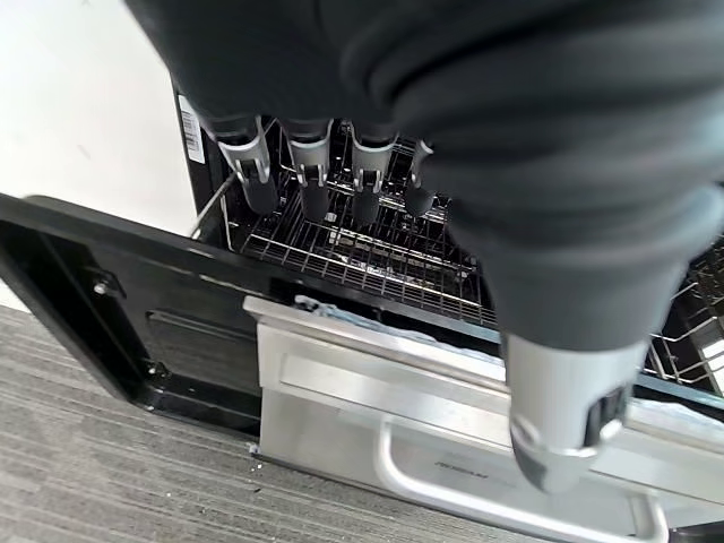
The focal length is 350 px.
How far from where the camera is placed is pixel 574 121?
0.041 meters

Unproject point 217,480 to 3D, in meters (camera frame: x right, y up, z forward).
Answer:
(-0.244, -0.306, 0.572)

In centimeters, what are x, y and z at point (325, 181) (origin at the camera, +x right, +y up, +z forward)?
(-2.0, 5.2, 16.5)

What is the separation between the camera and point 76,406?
0.588 m

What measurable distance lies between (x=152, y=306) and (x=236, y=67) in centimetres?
22.4

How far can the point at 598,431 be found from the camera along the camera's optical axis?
0.211 ft

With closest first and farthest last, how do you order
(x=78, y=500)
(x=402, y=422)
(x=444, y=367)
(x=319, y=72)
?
(x=319, y=72), (x=444, y=367), (x=402, y=422), (x=78, y=500)

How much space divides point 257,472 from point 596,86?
0.676 metres

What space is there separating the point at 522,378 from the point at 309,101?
6.8 cm

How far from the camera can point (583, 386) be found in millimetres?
59

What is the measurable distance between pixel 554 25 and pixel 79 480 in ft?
2.443

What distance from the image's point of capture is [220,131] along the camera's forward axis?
11.4 cm

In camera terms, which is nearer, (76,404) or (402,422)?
(402,422)

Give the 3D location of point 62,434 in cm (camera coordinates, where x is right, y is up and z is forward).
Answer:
(-48.8, -22.9, 56.0)

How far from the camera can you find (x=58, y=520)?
49.9cm

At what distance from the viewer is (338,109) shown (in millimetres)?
68

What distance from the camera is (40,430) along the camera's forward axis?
1.826 feet

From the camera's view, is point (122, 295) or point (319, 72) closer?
point (319, 72)

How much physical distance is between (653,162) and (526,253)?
0.058ft

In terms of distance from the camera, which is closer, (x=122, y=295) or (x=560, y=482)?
(x=560, y=482)

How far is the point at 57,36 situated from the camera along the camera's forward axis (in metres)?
0.234

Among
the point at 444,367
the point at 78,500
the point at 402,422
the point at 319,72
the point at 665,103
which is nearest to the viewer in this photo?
the point at 665,103
